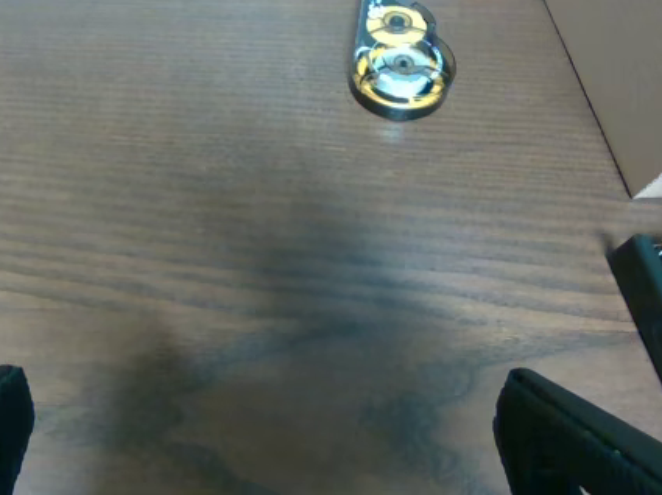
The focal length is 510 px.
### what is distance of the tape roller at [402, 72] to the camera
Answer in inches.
9.0 in

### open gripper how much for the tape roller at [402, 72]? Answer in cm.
4.5 cm

